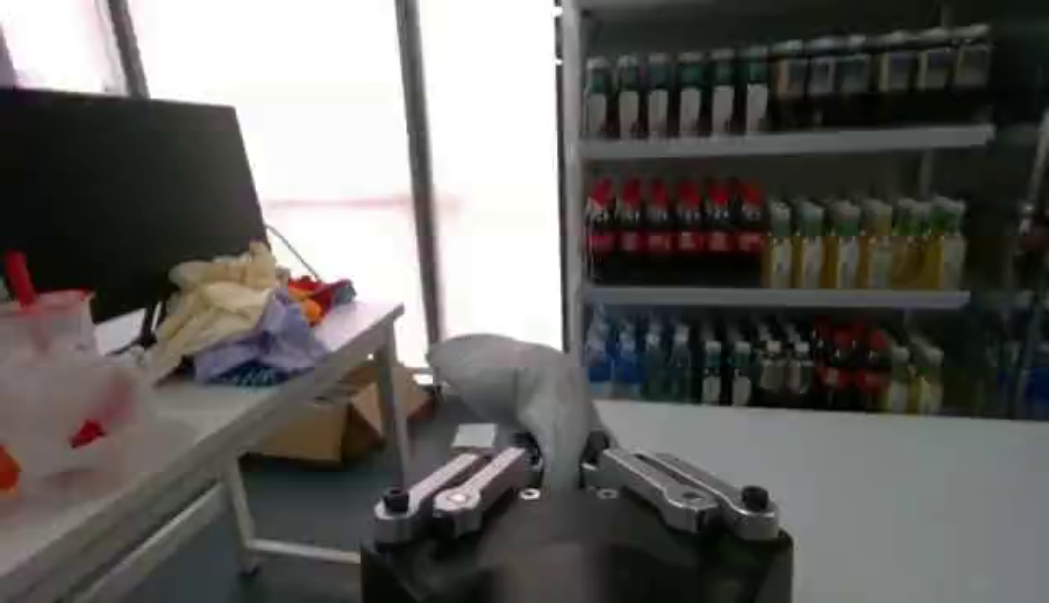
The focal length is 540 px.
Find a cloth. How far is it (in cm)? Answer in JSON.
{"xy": [227, 285], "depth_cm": 85.0}
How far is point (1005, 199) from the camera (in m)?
1.120
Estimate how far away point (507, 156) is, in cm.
201.1
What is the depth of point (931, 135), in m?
1.163
